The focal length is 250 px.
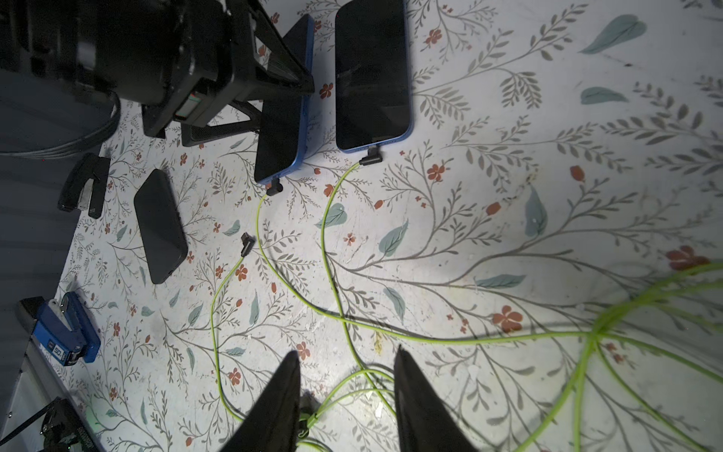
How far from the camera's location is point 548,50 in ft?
0.581

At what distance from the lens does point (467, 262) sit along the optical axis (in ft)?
0.587

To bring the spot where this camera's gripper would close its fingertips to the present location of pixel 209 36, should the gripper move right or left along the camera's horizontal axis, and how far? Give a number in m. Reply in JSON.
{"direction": "left", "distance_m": 0.077}

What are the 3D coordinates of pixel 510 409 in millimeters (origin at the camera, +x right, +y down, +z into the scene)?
(99, 107, 155)

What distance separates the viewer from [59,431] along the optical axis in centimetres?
36.9

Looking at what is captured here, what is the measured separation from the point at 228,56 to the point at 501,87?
0.186 m

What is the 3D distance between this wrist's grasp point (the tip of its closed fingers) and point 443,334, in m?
0.108

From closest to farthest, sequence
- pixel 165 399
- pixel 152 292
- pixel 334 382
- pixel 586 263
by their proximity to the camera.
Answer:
1. pixel 586 263
2. pixel 334 382
3. pixel 165 399
4. pixel 152 292

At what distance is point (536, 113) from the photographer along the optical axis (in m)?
0.174

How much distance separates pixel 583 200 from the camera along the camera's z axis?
0.156m

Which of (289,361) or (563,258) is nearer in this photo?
(289,361)

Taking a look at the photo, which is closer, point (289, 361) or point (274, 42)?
point (289, 361)

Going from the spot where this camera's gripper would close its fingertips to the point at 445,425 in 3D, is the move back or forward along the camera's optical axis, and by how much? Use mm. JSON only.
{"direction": "back", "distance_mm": 34}

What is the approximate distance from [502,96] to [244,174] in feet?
0.857

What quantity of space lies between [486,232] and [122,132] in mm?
599

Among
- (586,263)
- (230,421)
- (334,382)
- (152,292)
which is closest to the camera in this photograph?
(586,263)

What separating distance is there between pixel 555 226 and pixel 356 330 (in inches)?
6.10

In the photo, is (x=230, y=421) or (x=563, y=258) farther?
(x=230, y=421)

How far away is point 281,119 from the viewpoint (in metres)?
0.234

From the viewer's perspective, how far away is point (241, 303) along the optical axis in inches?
10.48

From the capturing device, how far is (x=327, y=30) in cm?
27.5

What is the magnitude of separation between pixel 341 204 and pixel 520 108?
0.152 m

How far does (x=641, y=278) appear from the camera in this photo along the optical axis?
13.9 centimetres

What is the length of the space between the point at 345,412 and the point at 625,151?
0.250 m

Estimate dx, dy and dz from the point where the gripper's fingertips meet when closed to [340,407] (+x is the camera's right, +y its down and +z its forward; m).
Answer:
(-0.008, 0.087, 0.106)

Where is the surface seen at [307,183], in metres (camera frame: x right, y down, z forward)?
(-0.043, -0.036, 0.253)

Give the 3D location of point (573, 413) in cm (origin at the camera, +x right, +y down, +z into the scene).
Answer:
(12.6, 10.0, 14.3)
